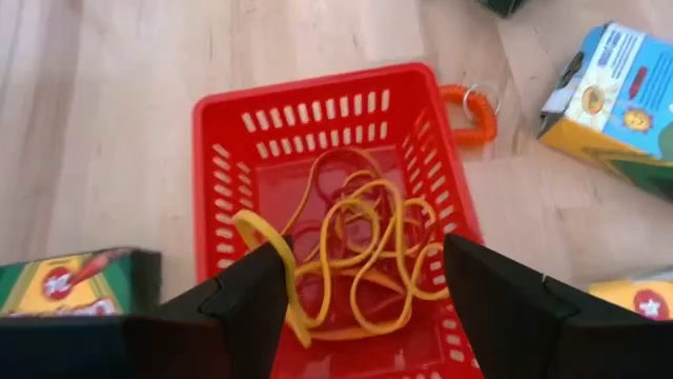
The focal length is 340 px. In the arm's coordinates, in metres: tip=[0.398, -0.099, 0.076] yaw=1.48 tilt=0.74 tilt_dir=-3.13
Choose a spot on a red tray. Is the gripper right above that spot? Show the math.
Red tray: pixel (286, 138)
Going straight down, the gripper lands at: (373, 279)
Gap right in the image ≈ -0.045 m
Gap up in the image ≈ 0.075 m
Image right, in the arm's axes = (cos(yaw), sin(yaw)) = (cos(1.48), sin(1.48)) = (0.091, 0.996)
Image up, in the arm's axes = (-sin(yaw), cos(yaw)) = (-0.996, 0.091)
Move = gap right × image right + gap up × image up = -0.045 × (0.091, 0.996) + 0.075 × (-0.996, 0.091) = (-0.079, -0.038) m
Target = tip + move = (0.398, -0.099) + (-0.079, -0.038) = (0.319, -0.137) m
Distance to move = √((-0.079)² + (-0.038)²) = 0.088 m
Lined up (within 0.02 m)? 0.088 ≥ 0.02, so no
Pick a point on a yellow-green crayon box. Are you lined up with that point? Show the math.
Yellow-green crayon box: pixel (608, 106)
Going straight down, the gripper lands at: (373, 279)
Gap right in the image ≈ 0.129 m
Gap up in the image ≈ 0.086 m
Image right, in the arm's axes = (cos(yaw), sin(yaw)) = (cos(1.48), sin(1.48)) = (0.091, 0.996)
Image up, in the arm's axes = (-sin(yaw), cos(yaw)) = (-0.996, 0.091)
Move = gap right × image right + gap up × image up = 0.129 × (0.091, 0.996) + 0.086 × (-0.996, 0.091) = (-0.074, 0.136) m
Target = tip + move = (0.398, -0.099) + (-0.074, 0.136) = (0.324, 0.037) m
Distance to move = √((-0.074)² + 0.136²) = 0.155 m
Lined up (within 0.02 m)? 0.155 ≥ 0.02, so no
